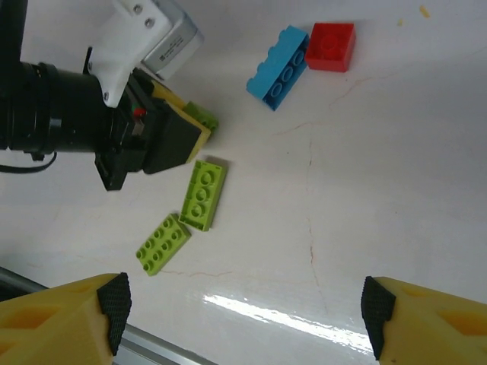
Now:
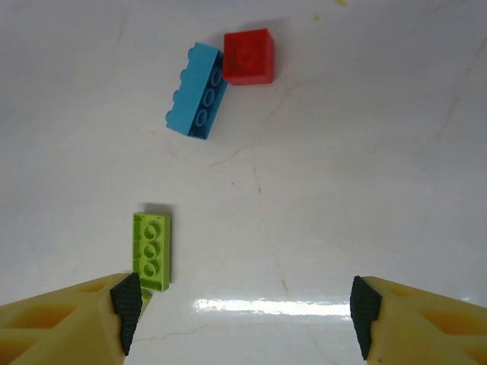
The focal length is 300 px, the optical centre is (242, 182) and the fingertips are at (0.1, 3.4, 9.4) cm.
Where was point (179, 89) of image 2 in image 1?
[265, 62]
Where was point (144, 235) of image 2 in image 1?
[200, 180]
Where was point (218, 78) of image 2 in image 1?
[299, 59]
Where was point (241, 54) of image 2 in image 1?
[325, 42]
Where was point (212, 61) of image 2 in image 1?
[298, 44]
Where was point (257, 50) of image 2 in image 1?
[340, 41]
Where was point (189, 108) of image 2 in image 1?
[268, 79]
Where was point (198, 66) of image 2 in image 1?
[285, 46]
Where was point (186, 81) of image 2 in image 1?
[271, 56]
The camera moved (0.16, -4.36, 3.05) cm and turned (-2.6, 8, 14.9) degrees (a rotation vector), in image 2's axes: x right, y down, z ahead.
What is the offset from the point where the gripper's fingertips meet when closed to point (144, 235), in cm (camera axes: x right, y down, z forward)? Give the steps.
In image 1: (200, 180)
Lens distortion: small
Without the rotation = (200, 180) rotated by (2.6, -8, -14.9) degrees = (156, 183)
Disparity in y = 183 - 235 = -52 px
Pixels from centre = 183 - 182 = 1 px
Depth = (focal length * move down - pixels from centre * move ahead) / disparity = (300 * (-4.36) - 1 * 3.05) / (-52) = (-1308 - 3.05) / (-52) = -1311.05 / (-52) = 25.2 cm
Right of the camera = (x - centre x) * depth / focal length = (144 - 242) * 25.2 / 300 = -8.2 cm
Down from the camera = (y - centre y) * depth / focal length = (235 - 182) * 25.2 / 300 = 4.5 cm
Offset = (right, down, depth) - fingertips = (-8.2, 4.5, 25.2) - (0.1, 3.4, 9.4) = (-8.3, 1.1, 15.8) cm
Between the fingers? no
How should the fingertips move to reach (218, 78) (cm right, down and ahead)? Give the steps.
In image 1: (299, 59)
Lens distortion: small
Without the rotation = (299, 59) rotated by (2.6, -8, -14.9) degrees = (222, 39)
Disparity in y = 39 - 78 = -39 px
Pixels from centre = 39 - 182 = -143 px
Depth = (focal length * move down - pixels from centre * move ahead) / disparity = (300 * (-4.36) - (-143) * 3.05) / (-39) = (-1308 - (-436.15)) / (-39) = -871.85 / (-39) = 22.4 cm
Right of the camera = (x - centre x) * depth / focal length = (218 - 242) * 22.4 / 300 = -1.8 cm
Down from the camera = (y - centre y) * depth / focal length = (78 - 182) * 22.4 / 300 = -7.8 cm
Offset = (right, down, depth) - fingertips = (-1.8, -7.8, 22.4) - (0.1, 3.4, 9.4) = (-1.9, -11.2, 13.0) cm
Between the fingers? no
